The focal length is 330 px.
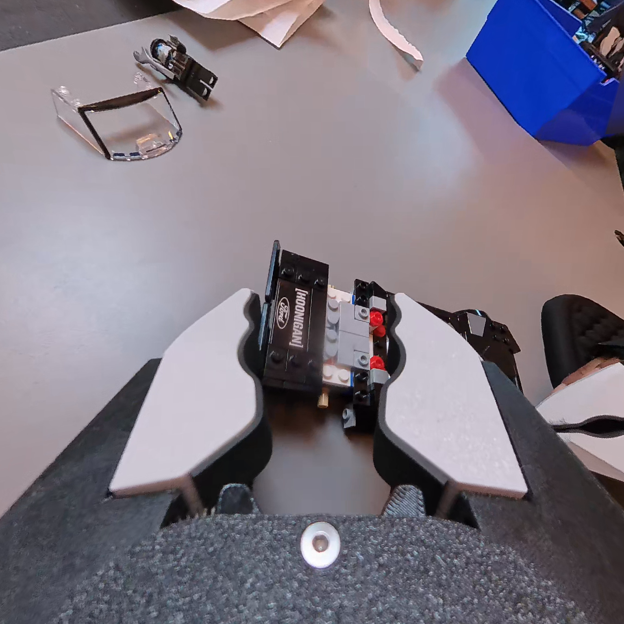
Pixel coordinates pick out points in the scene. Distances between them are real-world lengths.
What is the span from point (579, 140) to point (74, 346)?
75.8cm

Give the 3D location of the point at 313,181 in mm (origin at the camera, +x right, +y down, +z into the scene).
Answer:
(2, -89, 227)

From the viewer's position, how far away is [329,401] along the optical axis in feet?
0.521

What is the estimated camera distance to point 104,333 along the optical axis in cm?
13.4

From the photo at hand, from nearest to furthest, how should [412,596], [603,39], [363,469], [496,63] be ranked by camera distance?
[412,596]
[363,469]
[496,63]
[603,39]

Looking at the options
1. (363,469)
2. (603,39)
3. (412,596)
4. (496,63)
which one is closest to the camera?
(412,596)

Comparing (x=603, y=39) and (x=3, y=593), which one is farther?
(x=603, y=39)

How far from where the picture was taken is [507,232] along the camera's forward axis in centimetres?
30.6

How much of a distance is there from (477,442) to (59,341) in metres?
0.144

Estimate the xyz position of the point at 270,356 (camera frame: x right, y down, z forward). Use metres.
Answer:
(-0.016, 0.018, 0.128)

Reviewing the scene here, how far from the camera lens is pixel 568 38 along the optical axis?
16.45 inches

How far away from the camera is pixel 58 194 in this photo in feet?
0.501

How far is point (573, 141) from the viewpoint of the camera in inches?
21.53

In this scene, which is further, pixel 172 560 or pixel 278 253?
pixel 278 253

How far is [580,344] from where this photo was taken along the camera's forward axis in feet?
0.772

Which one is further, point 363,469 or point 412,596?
point 363,469

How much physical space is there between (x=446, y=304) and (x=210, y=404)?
0.191 m

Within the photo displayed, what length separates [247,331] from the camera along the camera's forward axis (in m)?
0.102

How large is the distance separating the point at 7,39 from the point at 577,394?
0.347 metres

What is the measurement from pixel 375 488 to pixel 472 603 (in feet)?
0.375

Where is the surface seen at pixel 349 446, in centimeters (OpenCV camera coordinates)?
(1.8, 6.3, 15.2)

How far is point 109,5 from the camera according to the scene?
0.223 metres

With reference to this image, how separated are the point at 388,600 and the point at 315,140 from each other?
265 millimetres
